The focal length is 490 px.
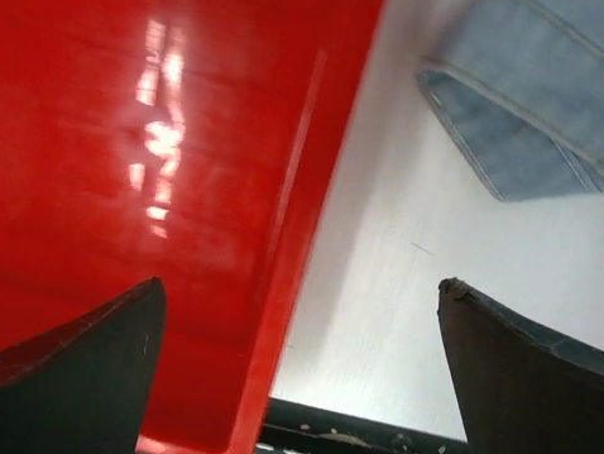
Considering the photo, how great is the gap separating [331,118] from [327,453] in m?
0.258

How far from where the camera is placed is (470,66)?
22.1 cm

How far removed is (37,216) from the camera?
0.971 ft

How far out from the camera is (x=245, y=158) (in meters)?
0.272

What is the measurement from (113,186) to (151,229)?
0.032 metres

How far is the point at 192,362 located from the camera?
307mm

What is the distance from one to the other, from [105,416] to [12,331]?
0.235 m

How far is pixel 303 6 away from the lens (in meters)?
0.242

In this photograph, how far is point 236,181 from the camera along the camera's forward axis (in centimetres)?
27.7

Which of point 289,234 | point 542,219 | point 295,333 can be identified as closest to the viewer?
point 289,234

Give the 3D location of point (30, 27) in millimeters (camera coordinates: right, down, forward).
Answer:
(-141, -104, 257)

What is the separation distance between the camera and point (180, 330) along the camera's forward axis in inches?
12.34

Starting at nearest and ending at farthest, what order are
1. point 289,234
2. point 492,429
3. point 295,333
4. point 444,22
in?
1. point 492,429
2. point 289,234
3. point 444,22
4. point 295,333

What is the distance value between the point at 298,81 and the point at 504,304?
17.4 centimetres

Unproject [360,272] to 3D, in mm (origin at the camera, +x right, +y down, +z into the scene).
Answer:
(35, 27, 291)

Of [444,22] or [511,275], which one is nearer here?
[444,22]

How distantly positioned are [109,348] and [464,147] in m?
0.203

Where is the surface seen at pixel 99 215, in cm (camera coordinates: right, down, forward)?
(-12.0, -0.7, 29.2)

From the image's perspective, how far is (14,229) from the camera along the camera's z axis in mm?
301

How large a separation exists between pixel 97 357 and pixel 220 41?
193 millimetres

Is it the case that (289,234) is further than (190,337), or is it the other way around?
(190,337)

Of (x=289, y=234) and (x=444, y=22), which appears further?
(x=444, y=22)

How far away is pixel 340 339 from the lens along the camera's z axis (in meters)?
0.310
